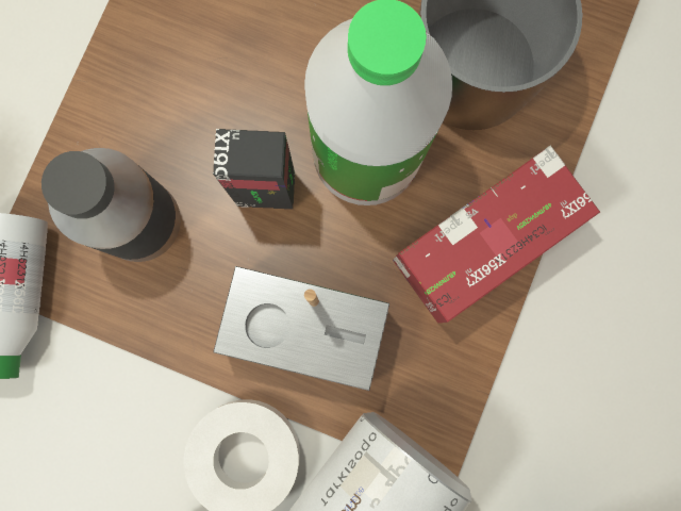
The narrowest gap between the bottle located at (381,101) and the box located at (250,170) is 0.013 m.
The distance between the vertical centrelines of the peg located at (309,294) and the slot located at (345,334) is 0.025 m.
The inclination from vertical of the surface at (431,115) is 30°.
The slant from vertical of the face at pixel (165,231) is 0°.
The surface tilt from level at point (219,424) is 0°.
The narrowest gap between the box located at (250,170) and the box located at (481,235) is 0.069 m.
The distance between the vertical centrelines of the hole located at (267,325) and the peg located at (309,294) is 0.029 m.
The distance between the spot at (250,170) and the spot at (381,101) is 0.086 m.
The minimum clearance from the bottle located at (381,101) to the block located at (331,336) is 0.058 m.
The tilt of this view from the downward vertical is 6°.
